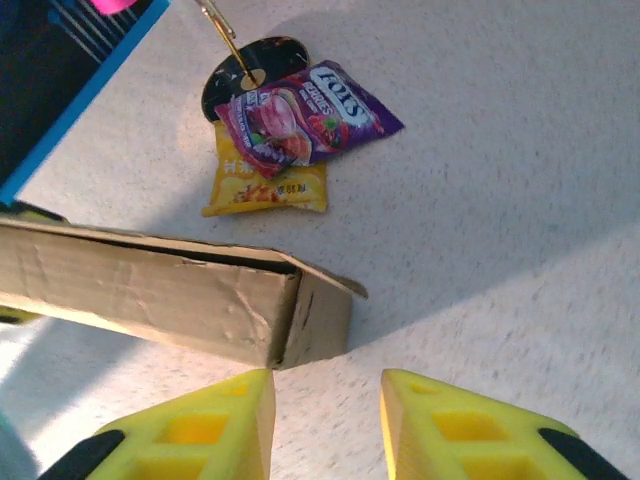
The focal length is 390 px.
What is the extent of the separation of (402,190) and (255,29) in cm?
37.6

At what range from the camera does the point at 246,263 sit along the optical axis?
0.639 feet

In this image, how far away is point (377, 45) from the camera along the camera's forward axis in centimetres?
47.6

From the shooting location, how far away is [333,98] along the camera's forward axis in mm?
408

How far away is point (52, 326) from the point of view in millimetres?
467

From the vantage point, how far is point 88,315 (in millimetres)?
211

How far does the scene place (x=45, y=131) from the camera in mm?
682

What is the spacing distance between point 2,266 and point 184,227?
231 mm

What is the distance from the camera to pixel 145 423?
0.07 meters

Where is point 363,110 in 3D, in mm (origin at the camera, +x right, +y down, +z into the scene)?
(44, -139, 407)

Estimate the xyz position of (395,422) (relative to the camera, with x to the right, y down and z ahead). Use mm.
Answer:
(15, 35, 77)

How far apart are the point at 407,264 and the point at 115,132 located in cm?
49.7

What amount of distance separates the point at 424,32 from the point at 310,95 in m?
0.17

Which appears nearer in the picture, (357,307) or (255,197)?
(357,307)

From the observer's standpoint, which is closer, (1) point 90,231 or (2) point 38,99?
(1) point 90,231

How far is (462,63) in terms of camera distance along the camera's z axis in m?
0.42

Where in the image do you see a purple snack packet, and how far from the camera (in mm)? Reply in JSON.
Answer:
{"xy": [305, 110], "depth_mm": 405}

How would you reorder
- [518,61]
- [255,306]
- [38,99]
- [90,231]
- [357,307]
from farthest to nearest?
[38,99], [518,61], [357,307], [90,231], [255,306]
